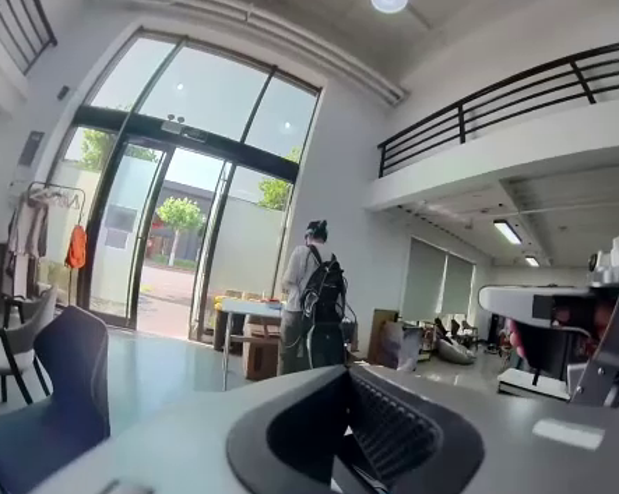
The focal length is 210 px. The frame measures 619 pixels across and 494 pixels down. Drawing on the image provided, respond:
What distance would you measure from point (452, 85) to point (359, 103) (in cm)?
175.6

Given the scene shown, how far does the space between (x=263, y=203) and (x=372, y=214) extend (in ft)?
5.996

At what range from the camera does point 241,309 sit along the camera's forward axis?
1771 mm

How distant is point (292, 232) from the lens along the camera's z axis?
9.946ft

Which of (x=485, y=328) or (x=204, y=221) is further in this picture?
(x=485, y=328)

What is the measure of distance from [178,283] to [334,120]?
3.527 meters

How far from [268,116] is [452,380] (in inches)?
205.03

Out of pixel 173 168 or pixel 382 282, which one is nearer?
pixel 173 168

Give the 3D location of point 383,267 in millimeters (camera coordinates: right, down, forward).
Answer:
(1320, 358, 3588)

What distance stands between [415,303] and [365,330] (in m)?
1.408

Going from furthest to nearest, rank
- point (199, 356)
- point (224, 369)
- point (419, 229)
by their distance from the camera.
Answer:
point (419, 229), point (199, 356), point (224, 369)

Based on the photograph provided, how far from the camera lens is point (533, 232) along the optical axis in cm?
241.6

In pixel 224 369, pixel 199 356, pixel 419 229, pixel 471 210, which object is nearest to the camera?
pixel 224 369

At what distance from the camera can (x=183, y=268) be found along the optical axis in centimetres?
266.5

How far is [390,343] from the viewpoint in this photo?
317.2 centimetres

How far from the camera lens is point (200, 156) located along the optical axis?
2805 mm

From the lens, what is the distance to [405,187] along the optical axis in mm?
2674

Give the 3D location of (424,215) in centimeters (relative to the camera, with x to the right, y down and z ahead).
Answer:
(225.4, -66.5, 377.5)

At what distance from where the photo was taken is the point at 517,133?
133.9 centimetres

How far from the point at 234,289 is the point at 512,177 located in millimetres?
3870

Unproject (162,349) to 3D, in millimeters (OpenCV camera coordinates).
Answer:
(-1743, 1136, 2097)

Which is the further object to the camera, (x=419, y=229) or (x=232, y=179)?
(x=419, y=229)

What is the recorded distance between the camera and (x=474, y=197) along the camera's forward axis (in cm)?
246.7
